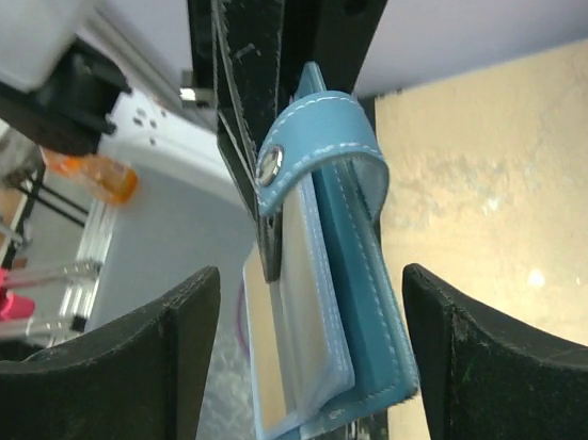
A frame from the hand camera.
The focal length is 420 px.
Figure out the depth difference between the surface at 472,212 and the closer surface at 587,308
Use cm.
I'd say 10.7 cm.
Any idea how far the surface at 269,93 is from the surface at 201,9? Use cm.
About 3.8 cm.
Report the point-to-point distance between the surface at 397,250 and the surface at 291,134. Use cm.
The distance is about 47.7 cm.
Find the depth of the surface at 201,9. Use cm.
Approximately 14.8 cm.
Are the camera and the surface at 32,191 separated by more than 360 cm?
No
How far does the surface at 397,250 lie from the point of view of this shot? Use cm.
Its depth is about 55.7 cm.
